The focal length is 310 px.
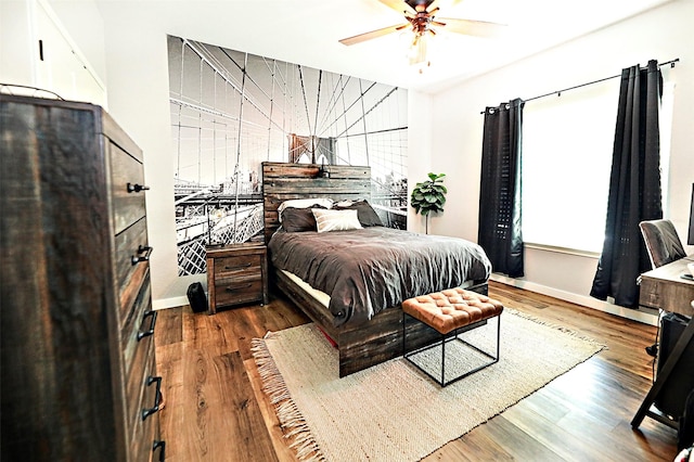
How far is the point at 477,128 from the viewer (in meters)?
4.29

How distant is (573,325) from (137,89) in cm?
468

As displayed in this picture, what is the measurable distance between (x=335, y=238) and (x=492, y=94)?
2.94 meters

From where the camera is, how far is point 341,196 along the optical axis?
4.25m

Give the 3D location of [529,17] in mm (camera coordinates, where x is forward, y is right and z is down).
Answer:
(2822, 1671, -1949)

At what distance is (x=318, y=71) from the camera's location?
13.2 ft

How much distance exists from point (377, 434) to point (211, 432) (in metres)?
0.84

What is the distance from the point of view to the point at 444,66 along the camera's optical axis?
3916mm

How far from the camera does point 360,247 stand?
2.39 meters

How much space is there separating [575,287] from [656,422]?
197 centimetres

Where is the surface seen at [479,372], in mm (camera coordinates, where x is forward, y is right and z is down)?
(2076, 894, 952)

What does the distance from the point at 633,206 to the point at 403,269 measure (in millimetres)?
2239

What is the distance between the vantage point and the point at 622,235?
286 cm

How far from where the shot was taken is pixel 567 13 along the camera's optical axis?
2.75 metres

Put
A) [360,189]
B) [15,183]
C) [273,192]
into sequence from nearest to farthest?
1. [15,183]
2. [273,192]
3. [360,189]

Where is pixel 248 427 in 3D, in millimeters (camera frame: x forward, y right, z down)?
(1603, -510, 1022)

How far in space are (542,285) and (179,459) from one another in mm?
3834

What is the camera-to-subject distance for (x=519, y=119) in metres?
3.66

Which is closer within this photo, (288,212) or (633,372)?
(633,372)

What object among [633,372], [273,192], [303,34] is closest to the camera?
[633,372]

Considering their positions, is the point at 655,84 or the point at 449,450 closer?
the point at 449,450

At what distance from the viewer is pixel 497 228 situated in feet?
12.9

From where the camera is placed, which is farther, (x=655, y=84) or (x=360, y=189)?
(x=360, y=189)
